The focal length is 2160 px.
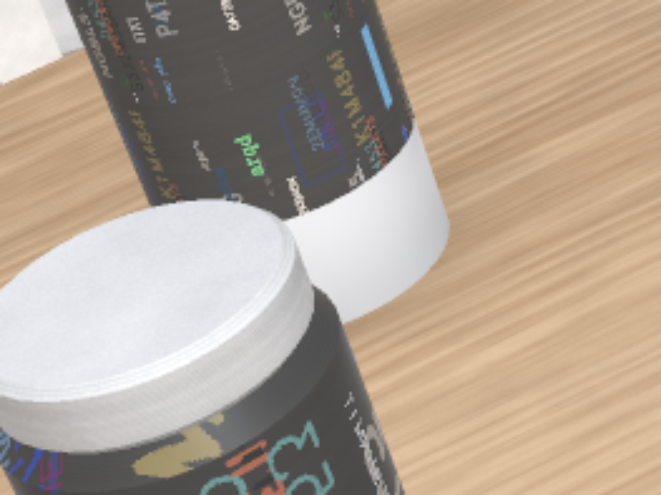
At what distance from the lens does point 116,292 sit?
0.395 m

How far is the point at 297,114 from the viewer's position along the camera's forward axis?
24.84 inches

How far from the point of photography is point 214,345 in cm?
37.1

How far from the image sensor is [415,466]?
1.921ft

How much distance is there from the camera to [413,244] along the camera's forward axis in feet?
2.190
